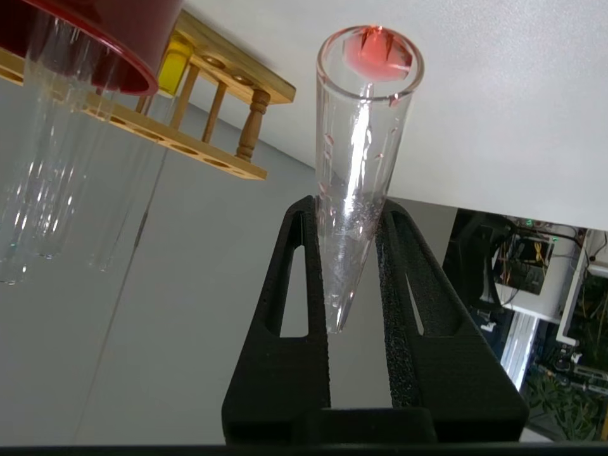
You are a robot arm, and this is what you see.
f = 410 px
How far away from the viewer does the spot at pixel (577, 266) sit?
The camera is 103 inches from the spot at pixel (577, 266).
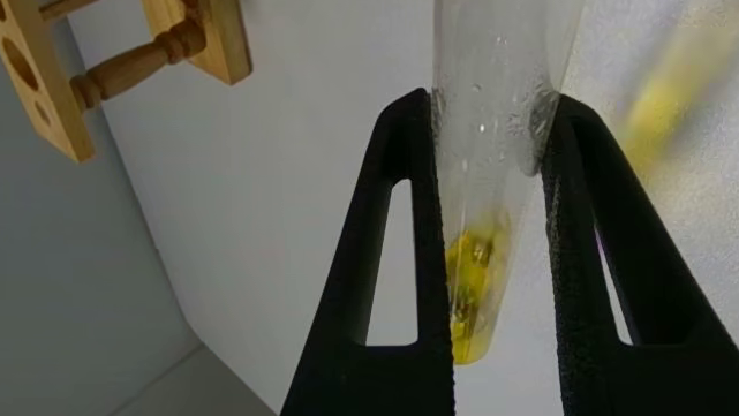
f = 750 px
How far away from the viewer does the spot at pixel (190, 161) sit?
The camera is 19 inches from the spot at pixel (190, 161).
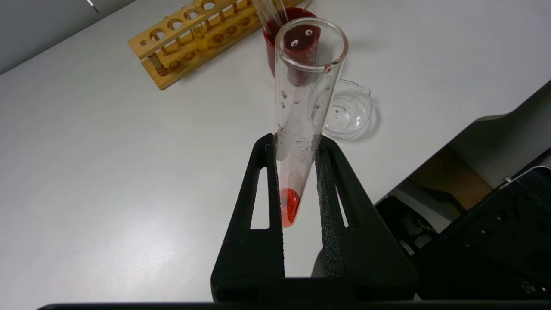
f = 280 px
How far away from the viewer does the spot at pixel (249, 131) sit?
The camera is 17 inches from the spot at pixel (249, 131).
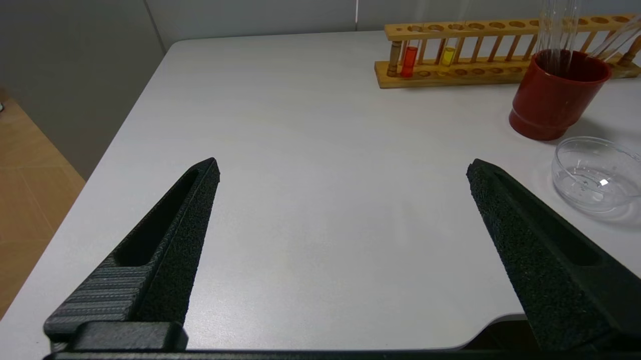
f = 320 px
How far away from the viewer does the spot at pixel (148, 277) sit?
The camera is 3 inches from the spot at pixel (148, 277).
